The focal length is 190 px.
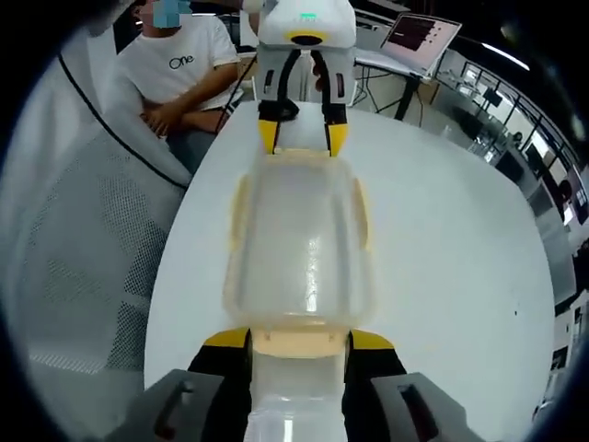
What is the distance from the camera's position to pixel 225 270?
0.616ft

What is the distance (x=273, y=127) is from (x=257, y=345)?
19.7 centimetres

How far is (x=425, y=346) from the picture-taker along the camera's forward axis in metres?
0.154

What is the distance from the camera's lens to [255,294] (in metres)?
0.169

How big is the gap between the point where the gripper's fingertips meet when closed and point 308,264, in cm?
6.2

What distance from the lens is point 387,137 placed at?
33.6cm

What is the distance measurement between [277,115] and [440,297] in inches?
11.05

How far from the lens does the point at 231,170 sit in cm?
25.6

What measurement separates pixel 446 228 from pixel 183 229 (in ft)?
1.211

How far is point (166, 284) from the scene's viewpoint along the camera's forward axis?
0.570ft

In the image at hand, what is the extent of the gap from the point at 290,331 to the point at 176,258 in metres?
0.156

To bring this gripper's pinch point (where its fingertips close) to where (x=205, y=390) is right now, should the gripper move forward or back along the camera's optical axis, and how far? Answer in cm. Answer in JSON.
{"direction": "back", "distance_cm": 8.2}

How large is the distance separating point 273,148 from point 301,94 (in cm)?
187.1

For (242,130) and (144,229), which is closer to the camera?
(144,229)

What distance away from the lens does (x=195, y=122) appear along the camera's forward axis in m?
0.458

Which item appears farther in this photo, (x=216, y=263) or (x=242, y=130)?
(x=242, y=130)

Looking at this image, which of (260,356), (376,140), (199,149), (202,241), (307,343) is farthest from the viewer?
(199,149)

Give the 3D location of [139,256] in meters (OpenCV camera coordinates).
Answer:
(-0.193, 0.026, 0.182)

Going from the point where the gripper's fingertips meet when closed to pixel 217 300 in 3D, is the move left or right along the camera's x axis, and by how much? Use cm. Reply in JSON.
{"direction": "left", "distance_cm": 8.7}

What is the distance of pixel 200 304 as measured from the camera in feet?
0.552

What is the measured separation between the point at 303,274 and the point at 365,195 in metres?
0.143

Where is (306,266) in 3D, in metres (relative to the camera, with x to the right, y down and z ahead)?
(0.011, 0.029, 0.183)

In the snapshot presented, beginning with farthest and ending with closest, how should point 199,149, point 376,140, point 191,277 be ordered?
point 199,149, point 376,140, point 191,277

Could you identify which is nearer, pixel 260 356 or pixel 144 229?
pixel 260 356

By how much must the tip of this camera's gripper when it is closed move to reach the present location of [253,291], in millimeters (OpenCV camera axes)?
(-50, -4, 42)

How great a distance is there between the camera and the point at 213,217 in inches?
8.54

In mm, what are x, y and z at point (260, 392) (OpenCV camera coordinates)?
(-31, 143, 132)
